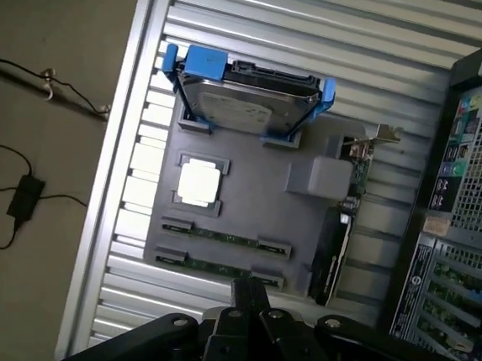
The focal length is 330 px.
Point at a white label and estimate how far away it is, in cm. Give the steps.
Pixel: (227, 112)
Edge pixels: (200, 105), (268, 122)
Apparent size = √((268 - 200)² + (122 - 105)²) = 70 px
Physical size ≈ 6.3 cm
Distance from the camera = focal length · physical size / apparent size = 330 · 6.3 / 70 = 29.7 cm
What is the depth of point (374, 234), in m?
0.385
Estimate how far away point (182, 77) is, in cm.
23.7
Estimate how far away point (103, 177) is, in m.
0.387
